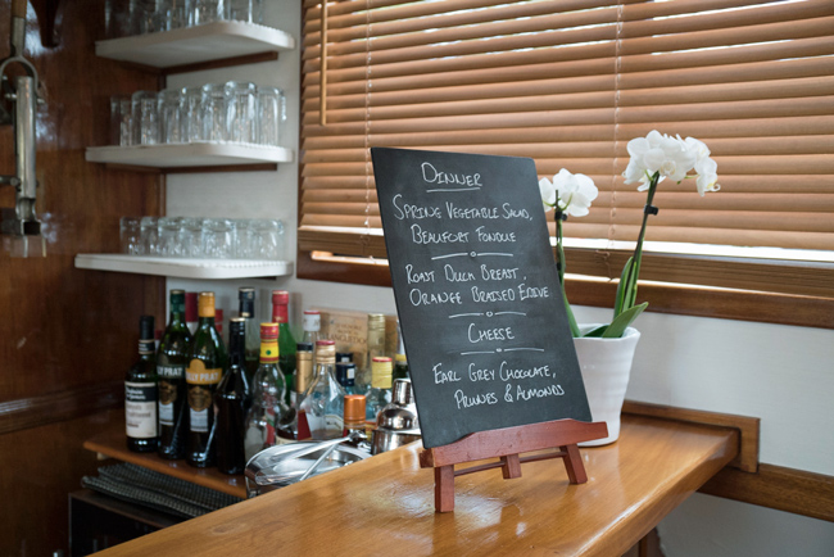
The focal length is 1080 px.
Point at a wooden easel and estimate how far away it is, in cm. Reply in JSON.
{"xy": [510, 453], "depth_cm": 122.1}
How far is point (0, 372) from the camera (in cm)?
195.6
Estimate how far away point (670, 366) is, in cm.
160.6
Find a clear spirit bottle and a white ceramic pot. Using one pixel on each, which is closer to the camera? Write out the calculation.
Clear spirit bottle: pixel (325, 395), depth ≈ 169.6 cm
White ceramic pot: pixel (606, 377), depth ≈ 143.8 cm
Depths: 143.8 < 169.6
Closer to the camera: white ceramic pot
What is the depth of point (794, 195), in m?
1.490
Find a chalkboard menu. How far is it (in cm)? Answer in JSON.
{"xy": [476, 291], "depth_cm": 125.3}
